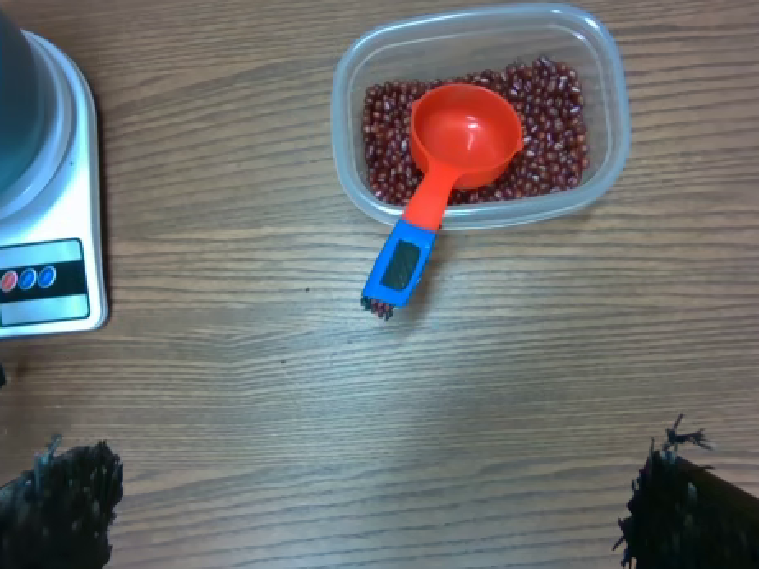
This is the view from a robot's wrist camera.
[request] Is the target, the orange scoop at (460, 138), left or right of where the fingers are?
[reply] Right.
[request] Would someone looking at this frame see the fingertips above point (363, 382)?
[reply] No.
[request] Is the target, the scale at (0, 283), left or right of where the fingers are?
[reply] Left.
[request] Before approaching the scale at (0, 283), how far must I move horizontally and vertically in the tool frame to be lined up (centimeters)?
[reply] Left: 26.6 cm, down: 8.3 cm.
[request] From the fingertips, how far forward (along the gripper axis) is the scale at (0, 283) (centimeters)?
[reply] 25.9 cm.
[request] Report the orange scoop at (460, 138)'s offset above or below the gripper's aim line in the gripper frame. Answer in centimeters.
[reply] Up: 1.3 cm.
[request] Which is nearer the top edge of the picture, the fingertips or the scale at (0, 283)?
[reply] The scale at (0, 283).
